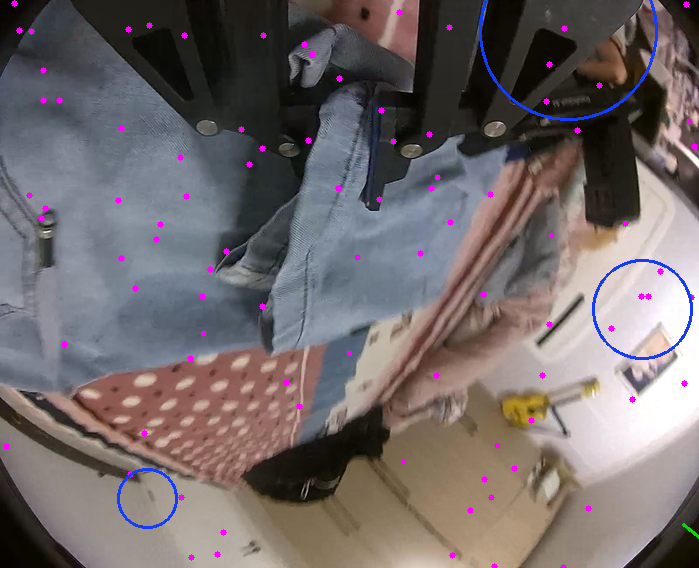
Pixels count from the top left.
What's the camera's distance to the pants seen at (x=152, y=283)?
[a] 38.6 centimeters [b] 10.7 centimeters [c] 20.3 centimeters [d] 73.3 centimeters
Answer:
b
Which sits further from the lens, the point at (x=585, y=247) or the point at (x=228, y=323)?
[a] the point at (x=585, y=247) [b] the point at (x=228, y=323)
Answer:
a
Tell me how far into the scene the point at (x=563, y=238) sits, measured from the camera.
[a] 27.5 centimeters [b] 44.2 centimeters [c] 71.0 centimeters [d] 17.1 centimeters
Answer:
c
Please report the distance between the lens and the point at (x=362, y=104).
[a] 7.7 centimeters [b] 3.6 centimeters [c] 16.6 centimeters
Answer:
a
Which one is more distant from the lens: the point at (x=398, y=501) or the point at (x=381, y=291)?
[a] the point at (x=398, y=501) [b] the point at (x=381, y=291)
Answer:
a
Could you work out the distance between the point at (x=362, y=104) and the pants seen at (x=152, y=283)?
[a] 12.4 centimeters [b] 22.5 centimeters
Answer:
a
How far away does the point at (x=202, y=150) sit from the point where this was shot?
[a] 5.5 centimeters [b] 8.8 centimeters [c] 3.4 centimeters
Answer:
b
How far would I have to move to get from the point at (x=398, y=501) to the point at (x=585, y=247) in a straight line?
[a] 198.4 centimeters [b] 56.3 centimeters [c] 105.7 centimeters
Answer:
a
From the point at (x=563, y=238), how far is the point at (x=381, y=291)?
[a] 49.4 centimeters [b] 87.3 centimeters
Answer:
b
